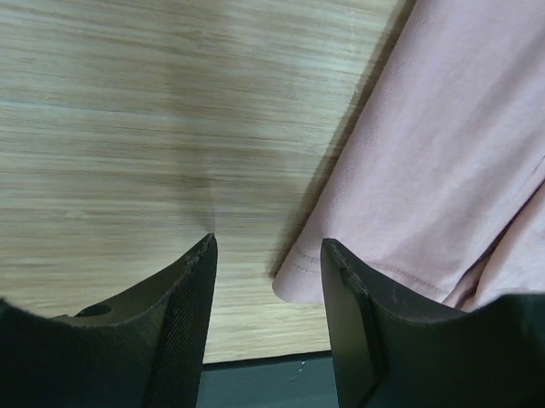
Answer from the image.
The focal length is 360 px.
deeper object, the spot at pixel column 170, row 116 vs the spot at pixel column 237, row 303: the spot at pixel column 237, row 303
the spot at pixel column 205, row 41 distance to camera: 5 inches
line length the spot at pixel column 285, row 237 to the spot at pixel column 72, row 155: 4 inches
